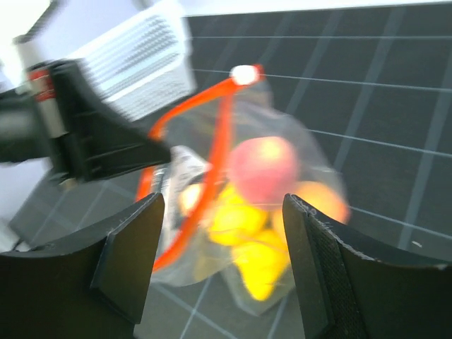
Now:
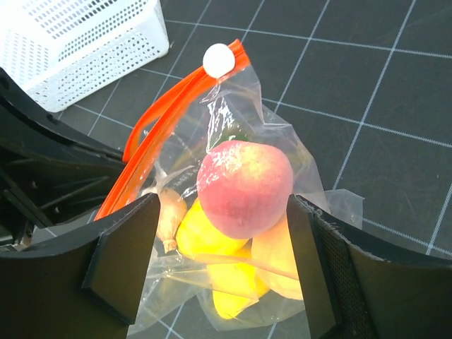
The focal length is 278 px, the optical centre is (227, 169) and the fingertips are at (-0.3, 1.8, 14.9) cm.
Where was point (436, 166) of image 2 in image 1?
[406, 164]
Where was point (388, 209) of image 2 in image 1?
[371, 199]
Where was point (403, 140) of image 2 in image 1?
[382, 147]
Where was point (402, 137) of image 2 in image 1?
[381, 145]
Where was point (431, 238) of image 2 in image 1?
[405, 217]
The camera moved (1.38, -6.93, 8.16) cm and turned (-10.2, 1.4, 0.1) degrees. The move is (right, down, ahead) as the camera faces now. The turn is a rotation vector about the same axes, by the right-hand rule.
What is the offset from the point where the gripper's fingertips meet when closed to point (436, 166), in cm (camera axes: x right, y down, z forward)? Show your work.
Same point in image 1: (406, 164)
Lens distortion: small
Without the rotation = (406, 164) rotated by (10.2, -1.4, -0.1) degrees = (400, 114)
Shift in y = 114 - 166 = -52 px
Pixels from centre = 114 - 169 = -55 px
Depth = (focal length · move down - pixels from centre · move ahead) / shift = (278 · (-6.93) - (-55) · 8.16) / (-52) = (-1926.54 - (-448.8)) / (-52) = -1477.74 / (-52) = 28.4 cm
Right of the camera ≈ 21.7 cm
Down from the camera ≈ -0.3 cm
From the fingertips = (right, down, depth) - fingertips = (21.7, -0.3, 28.4) - (-0.3, 1.8, 14.9) = (22.0, -2.1, 13.5) cm
Would closing now pinch that exact spot? no
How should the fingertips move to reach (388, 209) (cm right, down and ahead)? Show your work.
Same point in image 1: (371, 199)
Lens distortion: small
Without the rotation = (371, 199) rotated by (10.2, -1.4, -0.1) degrees = (362, 149)
Shift in y = 149 - 209 = -60 px
Pixels from centre = 149 - 169 = -20 px
Depth = (focal length · move down - pixels from centre · move ahead) / shift = (278 · (-6.93) - (-20) · 8.16) / (-60) = (-1926.54 - (-163.2)) / (-60) = -1763.34 / (-60) = 29.4 cm
Right of the camera ≈ 17.2 cm
Down from the camera ≈ 4.3 cm
From the fingertips = (right, down, depth) - fingertips = (17.2, 4.3, 29.4) - (-0.3, 1.8, 14.9) = (17.5, 2.5, 14.5) cm
Would closing now pinch that exact spot? no
